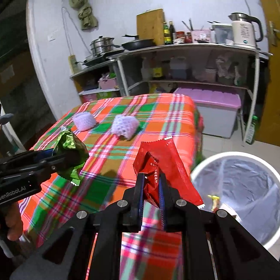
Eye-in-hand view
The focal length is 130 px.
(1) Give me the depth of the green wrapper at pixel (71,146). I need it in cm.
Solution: Approx. 13.3 cm
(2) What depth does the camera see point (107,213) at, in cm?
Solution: Approx. 6.7 cm
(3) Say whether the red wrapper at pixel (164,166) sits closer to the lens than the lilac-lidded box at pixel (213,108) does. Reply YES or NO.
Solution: YES
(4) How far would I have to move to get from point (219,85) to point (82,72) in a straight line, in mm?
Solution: Approx. 1316 mm
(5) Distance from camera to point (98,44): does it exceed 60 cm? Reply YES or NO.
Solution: YES
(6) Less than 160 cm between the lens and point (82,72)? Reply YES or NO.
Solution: YES
